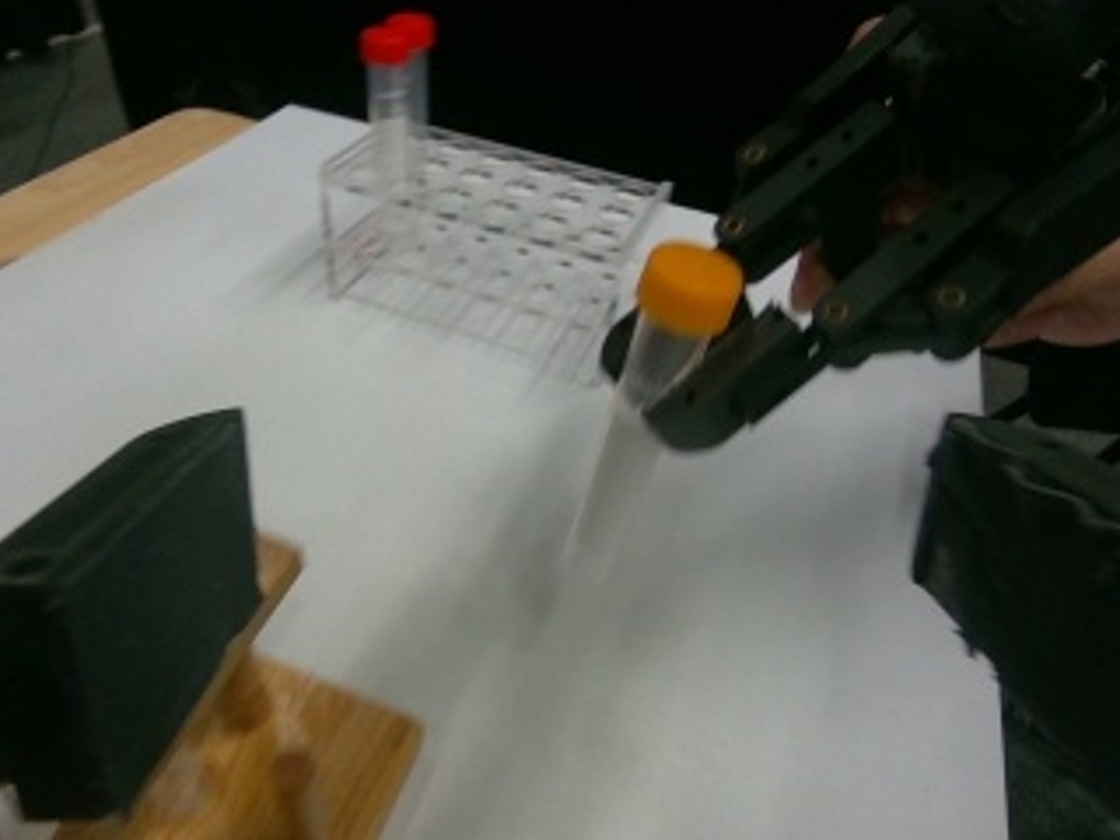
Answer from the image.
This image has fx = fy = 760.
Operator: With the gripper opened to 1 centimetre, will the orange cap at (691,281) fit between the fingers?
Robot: No.
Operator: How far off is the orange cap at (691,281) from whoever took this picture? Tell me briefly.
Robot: Measured from the camera, the orange cap at (691,281) is 157 millimetres away.
